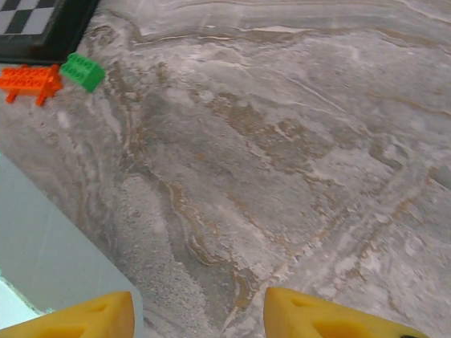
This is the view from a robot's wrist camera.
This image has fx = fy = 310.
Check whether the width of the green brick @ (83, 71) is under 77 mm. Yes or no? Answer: yes
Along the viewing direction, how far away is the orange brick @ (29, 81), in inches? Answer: 15.8
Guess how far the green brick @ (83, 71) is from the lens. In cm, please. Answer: 36.8
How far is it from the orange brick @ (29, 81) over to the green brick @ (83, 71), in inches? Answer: 3.6
